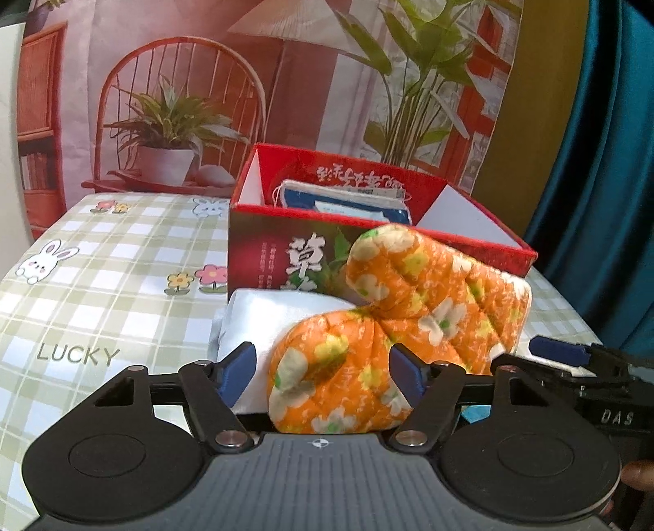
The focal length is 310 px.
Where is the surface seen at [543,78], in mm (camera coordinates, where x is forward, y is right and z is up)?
(477, 531, 476)

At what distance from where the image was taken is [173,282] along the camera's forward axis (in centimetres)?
30.6

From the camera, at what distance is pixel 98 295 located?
0.842 feet

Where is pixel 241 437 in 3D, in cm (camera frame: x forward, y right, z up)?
(5.9, -1.8, -3.6)

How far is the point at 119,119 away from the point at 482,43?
31.53 inches

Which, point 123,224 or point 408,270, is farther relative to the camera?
point 123,224

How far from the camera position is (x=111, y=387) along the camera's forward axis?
0.237 feet

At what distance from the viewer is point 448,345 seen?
192 mm

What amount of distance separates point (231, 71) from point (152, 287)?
0.45 metres

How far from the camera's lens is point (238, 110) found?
53.1 centimetres

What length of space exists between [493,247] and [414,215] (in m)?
0.23

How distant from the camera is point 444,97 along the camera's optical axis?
52.7 centimetres

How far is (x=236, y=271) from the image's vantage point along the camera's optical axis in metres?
0.23

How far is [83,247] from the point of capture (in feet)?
1.03

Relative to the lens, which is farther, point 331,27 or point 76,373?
point 331,27

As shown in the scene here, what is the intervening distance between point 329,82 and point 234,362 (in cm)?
57.1

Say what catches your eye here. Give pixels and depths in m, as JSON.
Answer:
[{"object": "folded cloth", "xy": [266, 314], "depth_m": 0.199}, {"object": "flat packet", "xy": [343, 200], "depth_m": 0.378}, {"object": "counter", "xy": [102, 261], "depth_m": 0.301}, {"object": "box", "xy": [269, 253], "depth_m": 0.222}, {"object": "quilted mitt", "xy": [392, 322], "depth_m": 0.192}]

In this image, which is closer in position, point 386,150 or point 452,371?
point 452,371
